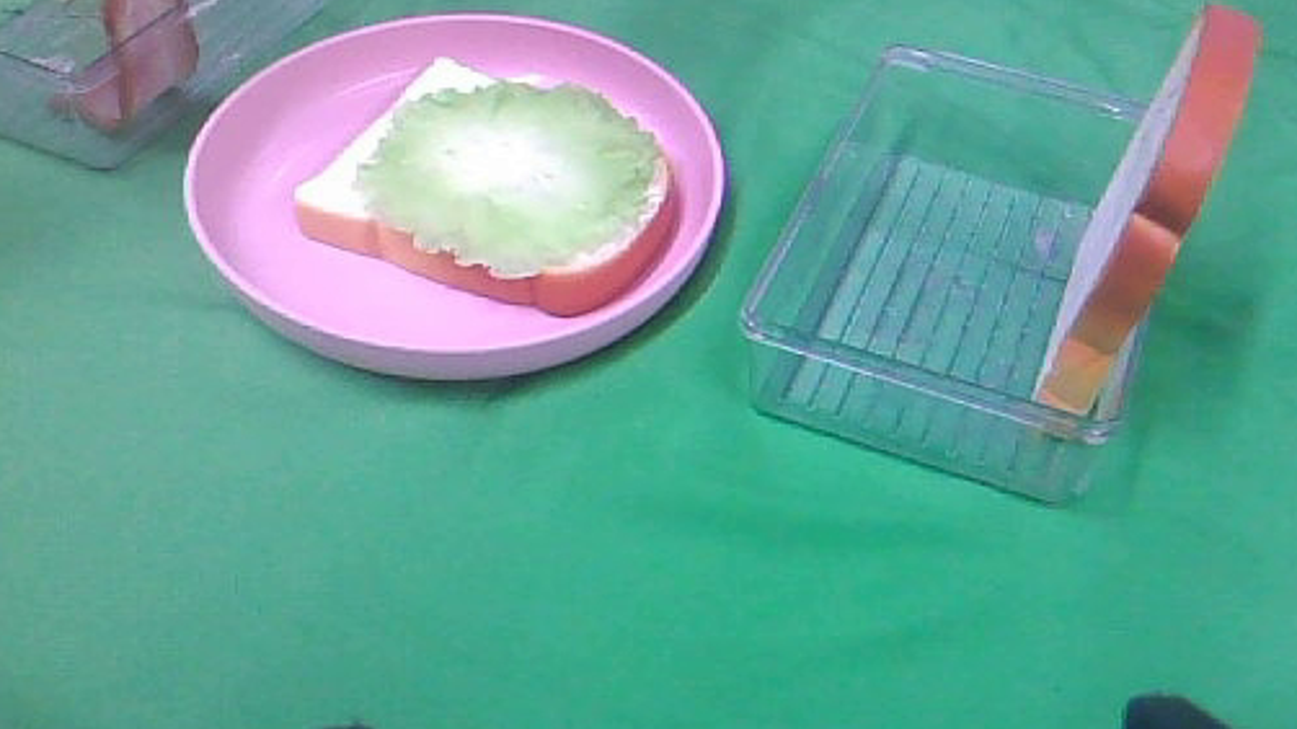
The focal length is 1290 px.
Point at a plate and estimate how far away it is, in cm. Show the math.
Position in the image: (360, 311)
Opposite edges: (187, 196), (722, 196)
Span in pixels = 722 - 187 = 535 px
Physical span ≈ 20.2 cm
Distance from the camera = focal length * physical span / span in pixels = 1290 * 20.2 / 535 = 48.7 cm
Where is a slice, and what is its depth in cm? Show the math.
Position in the image: (510, 190)
Opposite edges: (361, 135), (667, 237)
Span in pixels = sqrt((667 - 361)^2 + (237 - 135)^2) = 323 px
Physical span ≈ 13.3 cm
Distance from the camera = focal length * physical span / span in pixels = 1290 * 13.3 / 323 = 53.1 cm
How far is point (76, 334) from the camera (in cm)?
47.5
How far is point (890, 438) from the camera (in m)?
0.457
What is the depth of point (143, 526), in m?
0.422
